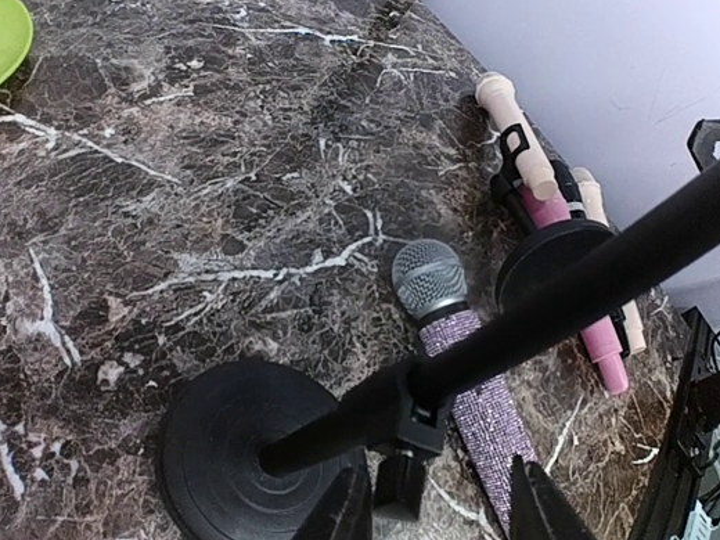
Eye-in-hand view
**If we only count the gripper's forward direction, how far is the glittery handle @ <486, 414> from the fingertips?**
Along where the gripper points, the separation between its tips and the glittery handle @ <486, 414> is 142 mm.

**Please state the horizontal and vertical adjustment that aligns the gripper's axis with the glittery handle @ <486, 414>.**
The sideways and vertical offset from the gripper's axis to the glittery handle @ <486, 414> is 31 mm right and 124 mm down.

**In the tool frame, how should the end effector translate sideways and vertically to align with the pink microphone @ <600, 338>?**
To line the gripper up with the pink microphone @ <600, 338> in its own frame, it should move 154 mm right and 171 mm down.

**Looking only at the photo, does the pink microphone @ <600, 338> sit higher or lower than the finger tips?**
In the photo, the pink microphone @ <600, 338> appears higher than the finger tips.

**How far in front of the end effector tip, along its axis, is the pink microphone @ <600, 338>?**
The fingertips would draw level with the pink microphone @ <600, 338> after a forward move of 279 mm.

